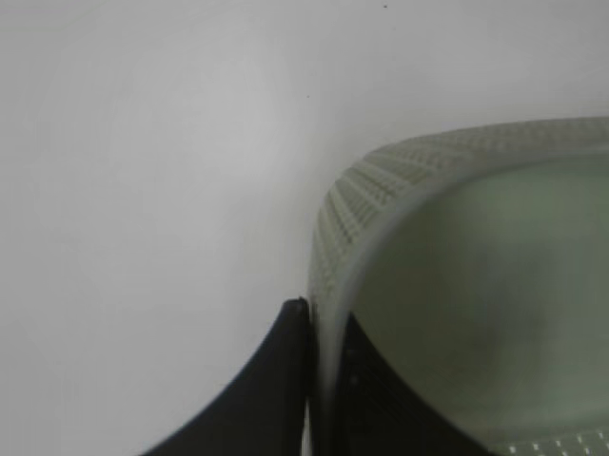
farther target (the surface at <250, 195>, the surface at <532, 239>):
surface at <250, 195>
the surface at <19, 199> camera depth (meters):
0.250
the surface at <161, 209> depth estimate (meters):
0.257
